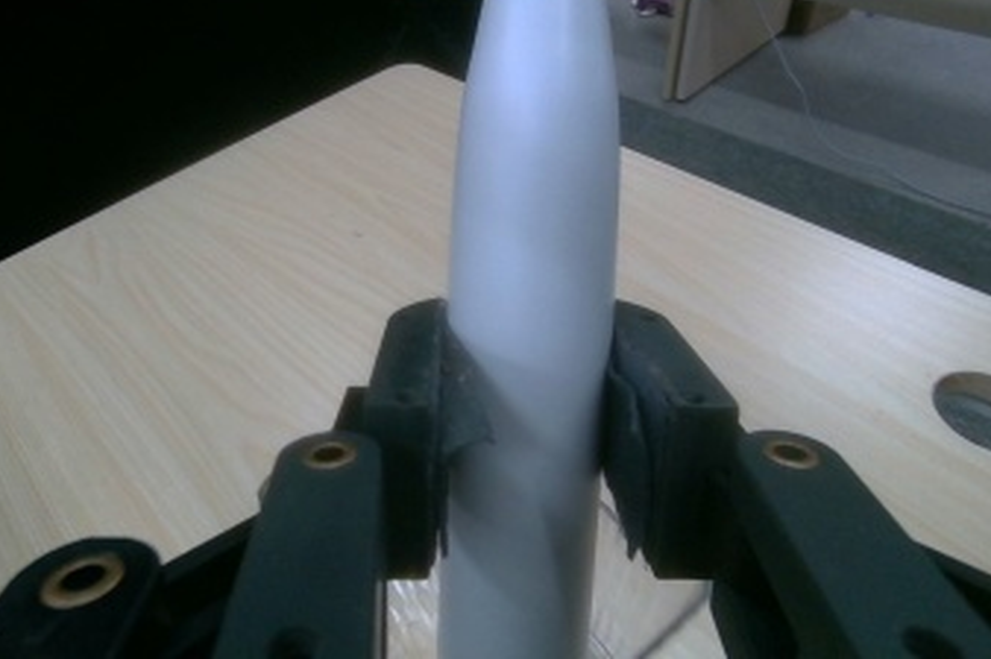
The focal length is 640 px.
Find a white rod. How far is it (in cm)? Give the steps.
Pixel: (535, 229)
Opposite edges: (449, 304), (610, 311)
Size in pixels = sqrt((610 - 449)^2 + (311 - 304)^2) = 161 px
Actual size: about 2.3 cm
Distance from the camera = focal length * actual size / size in pixels = 640 * 2.3 / 161 = 9.1 cm
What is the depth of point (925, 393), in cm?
32.7
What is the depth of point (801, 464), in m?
0.068
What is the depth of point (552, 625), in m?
0.093
